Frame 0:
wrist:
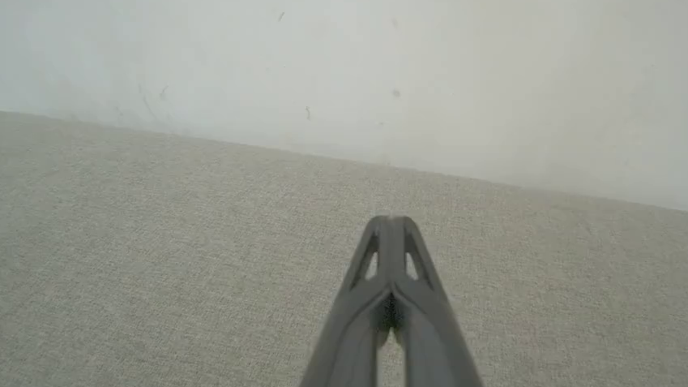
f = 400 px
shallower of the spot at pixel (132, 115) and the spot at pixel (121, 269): spot at pixel (121, 269)
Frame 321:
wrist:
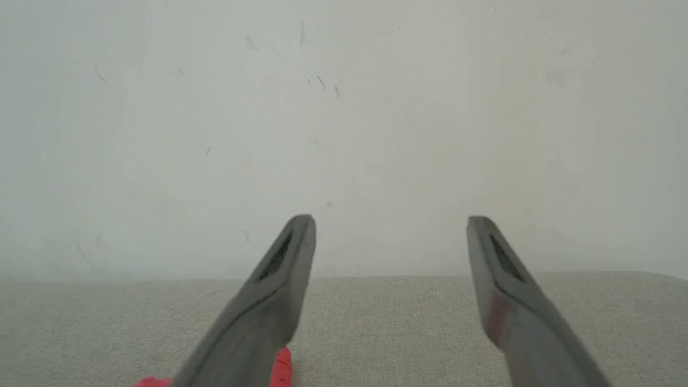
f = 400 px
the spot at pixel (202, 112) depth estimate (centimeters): 52.3
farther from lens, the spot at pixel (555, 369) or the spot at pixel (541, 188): spot at pixel (541, 188)
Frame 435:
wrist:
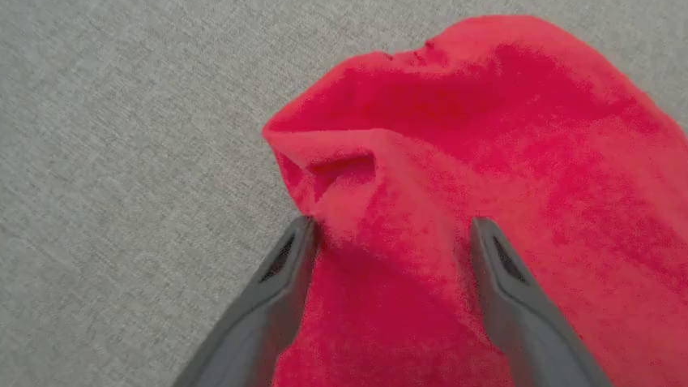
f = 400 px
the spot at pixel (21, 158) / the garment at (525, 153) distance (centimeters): 18.3
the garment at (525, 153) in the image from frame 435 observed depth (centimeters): 14.4
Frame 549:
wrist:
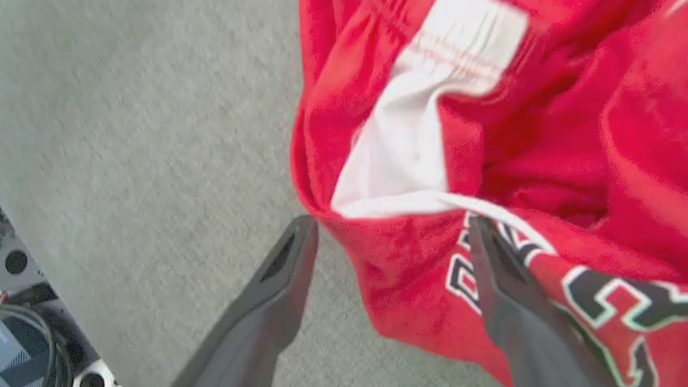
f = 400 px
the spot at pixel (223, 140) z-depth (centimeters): 16.8
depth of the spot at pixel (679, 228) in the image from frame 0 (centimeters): 37.0
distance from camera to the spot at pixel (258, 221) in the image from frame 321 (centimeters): 57.3
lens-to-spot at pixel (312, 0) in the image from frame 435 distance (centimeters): 17.0
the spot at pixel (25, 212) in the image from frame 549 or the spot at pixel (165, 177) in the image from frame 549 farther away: spot at pixel (25, 212) in the image from frame 549
